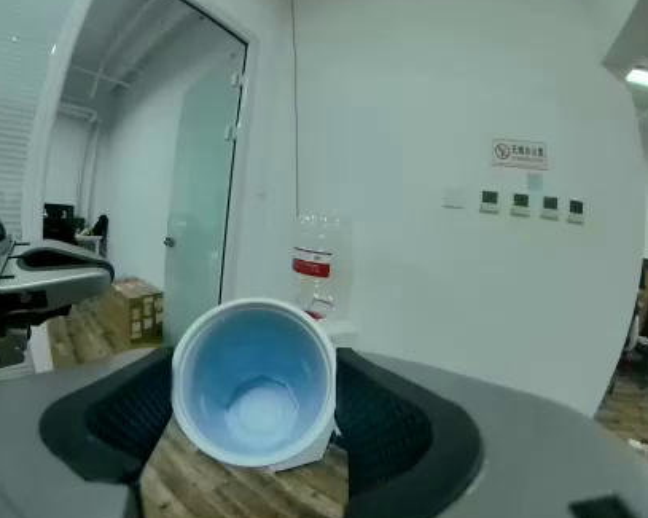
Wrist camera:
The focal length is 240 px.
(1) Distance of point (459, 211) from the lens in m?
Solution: 1.04 m.
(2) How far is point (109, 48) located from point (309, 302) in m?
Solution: 3.57 m.
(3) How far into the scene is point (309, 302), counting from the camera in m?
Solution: 1.06 m.
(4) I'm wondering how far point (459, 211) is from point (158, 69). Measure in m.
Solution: 3.28 m.
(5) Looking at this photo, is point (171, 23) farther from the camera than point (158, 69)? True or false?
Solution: False.
